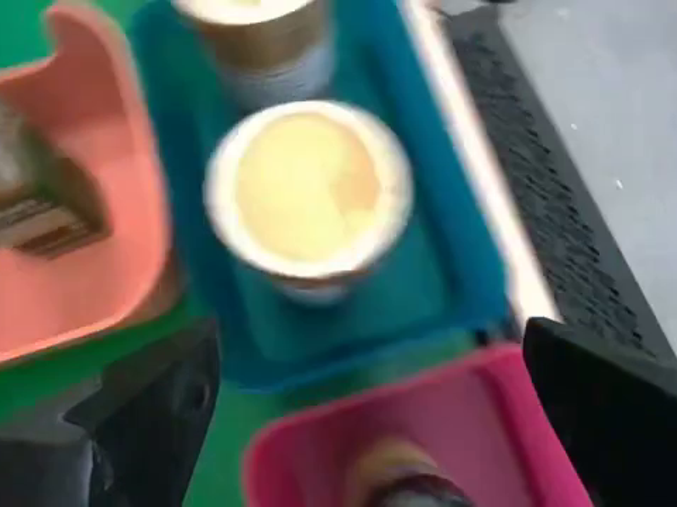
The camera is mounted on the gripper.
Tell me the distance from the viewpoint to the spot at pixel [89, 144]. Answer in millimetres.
around 260 millimetres

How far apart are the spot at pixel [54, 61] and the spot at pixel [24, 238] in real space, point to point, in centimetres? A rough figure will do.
around 9 centimetres

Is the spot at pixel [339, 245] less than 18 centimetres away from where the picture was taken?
yes

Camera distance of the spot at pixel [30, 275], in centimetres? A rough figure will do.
around 24 centimetres

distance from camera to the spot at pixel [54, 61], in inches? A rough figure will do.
around 9 inches

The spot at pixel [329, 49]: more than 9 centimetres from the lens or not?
yes

